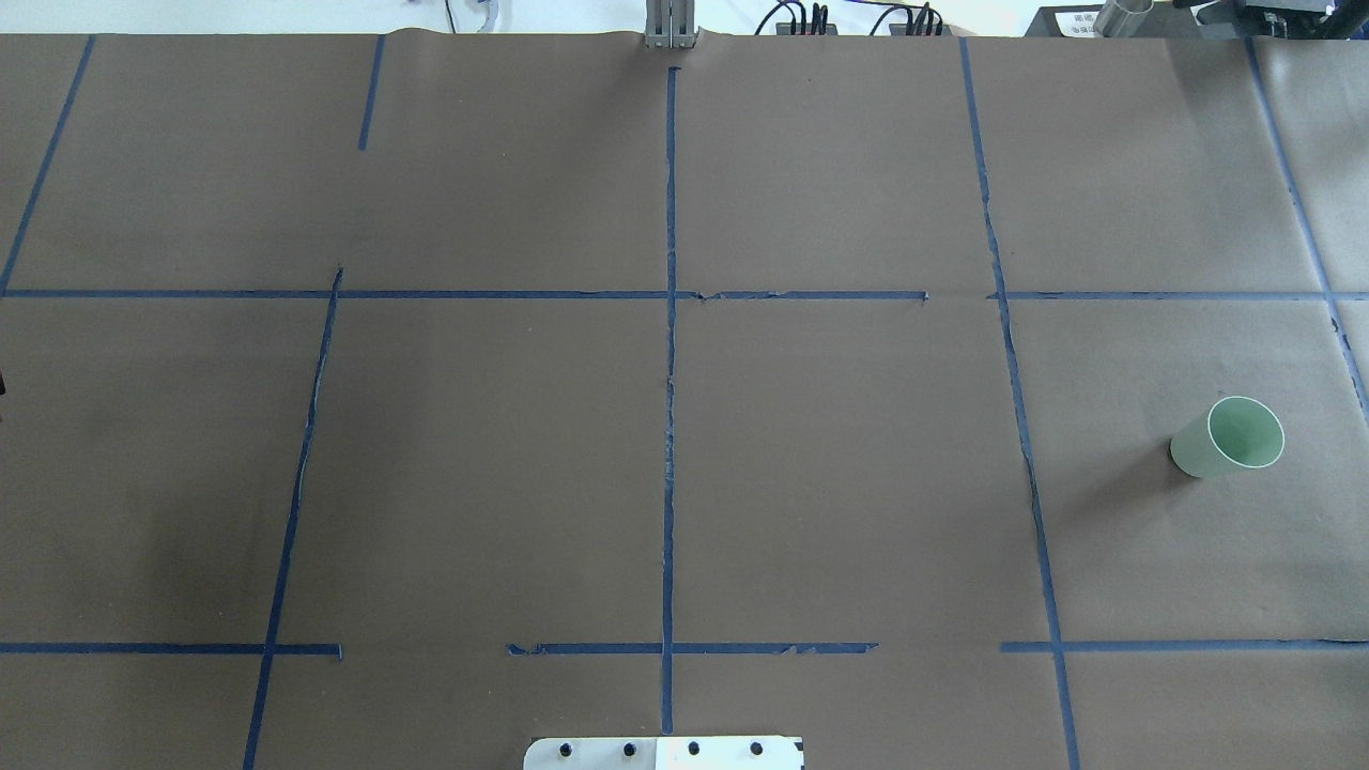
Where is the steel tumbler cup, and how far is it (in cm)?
(1112, 20), 107.9 cm
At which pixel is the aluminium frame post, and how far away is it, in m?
(670, 24), 0.992 m
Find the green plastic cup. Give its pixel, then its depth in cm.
(1239, 433), 80.0 cm
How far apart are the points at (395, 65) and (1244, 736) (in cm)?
126.2
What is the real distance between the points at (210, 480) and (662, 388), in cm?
50.9
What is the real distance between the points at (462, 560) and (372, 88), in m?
0.648
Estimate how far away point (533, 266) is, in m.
0.910
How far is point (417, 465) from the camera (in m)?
0.818
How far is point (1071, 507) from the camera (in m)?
0.813
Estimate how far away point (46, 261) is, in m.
0.900
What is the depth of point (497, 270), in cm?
90.5
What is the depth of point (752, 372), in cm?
86.3
